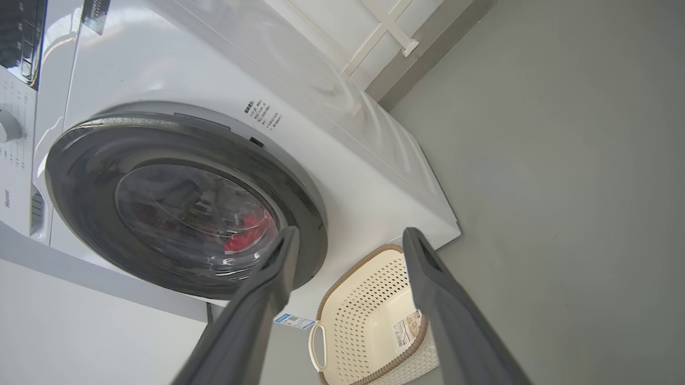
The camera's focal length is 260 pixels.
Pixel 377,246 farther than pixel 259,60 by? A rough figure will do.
approx. 0.19m
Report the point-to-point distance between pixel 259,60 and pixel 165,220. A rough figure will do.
approx. 0.41m
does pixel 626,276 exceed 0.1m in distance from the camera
yes
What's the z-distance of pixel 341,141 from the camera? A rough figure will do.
approx. 0.40m
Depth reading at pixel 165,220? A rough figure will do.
approx. 0.56m
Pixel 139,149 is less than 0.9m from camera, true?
yes
